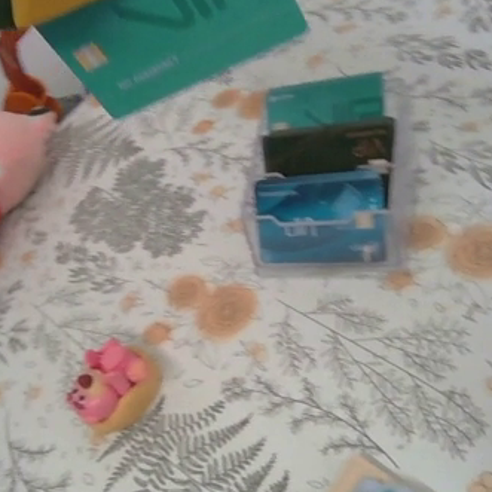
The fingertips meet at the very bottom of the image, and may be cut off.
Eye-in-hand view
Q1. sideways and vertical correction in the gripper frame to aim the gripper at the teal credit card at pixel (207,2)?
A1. 0.6 cm to the left; 6.5 cm up

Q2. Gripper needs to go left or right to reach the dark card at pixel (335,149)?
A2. right

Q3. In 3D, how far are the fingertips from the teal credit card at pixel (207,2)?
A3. approximately 15.6 cm

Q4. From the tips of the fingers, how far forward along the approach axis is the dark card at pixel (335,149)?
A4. approximately 31.2 cm

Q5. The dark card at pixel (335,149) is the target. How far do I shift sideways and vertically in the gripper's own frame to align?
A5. 7.3 cm to the right; 2.9 cm down

